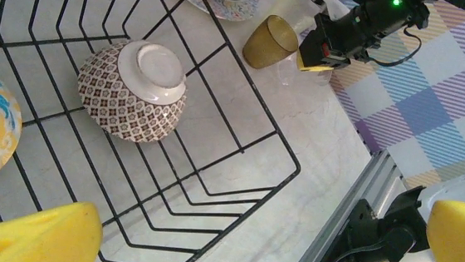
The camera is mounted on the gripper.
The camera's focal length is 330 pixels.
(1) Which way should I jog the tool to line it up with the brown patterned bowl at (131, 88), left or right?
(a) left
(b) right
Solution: a
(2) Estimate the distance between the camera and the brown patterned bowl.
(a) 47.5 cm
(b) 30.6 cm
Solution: b
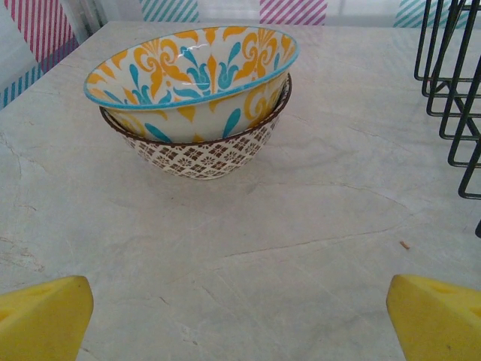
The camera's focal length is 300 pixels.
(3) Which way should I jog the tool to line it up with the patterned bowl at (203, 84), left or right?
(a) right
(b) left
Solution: b
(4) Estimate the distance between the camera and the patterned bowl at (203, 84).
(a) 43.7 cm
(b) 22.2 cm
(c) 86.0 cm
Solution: b
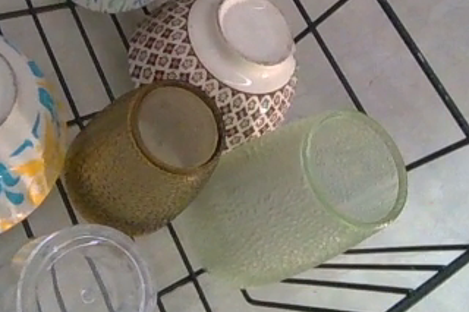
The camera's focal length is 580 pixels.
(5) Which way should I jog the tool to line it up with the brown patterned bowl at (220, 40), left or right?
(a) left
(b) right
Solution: b
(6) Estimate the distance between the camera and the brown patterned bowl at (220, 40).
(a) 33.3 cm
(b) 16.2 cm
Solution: a
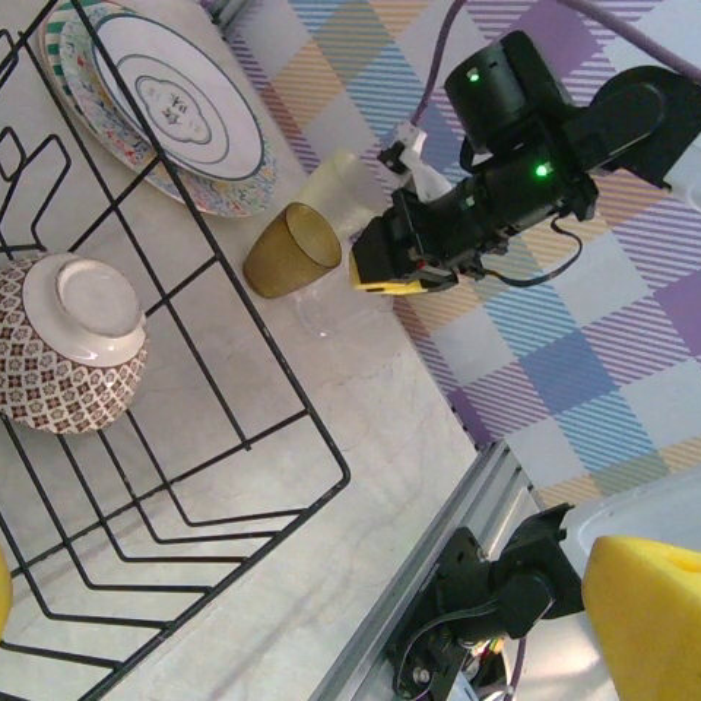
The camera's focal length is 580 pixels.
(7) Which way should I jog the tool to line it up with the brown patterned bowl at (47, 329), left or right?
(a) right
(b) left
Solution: b
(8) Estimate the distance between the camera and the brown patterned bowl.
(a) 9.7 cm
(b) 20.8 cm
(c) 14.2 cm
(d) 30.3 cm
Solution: d
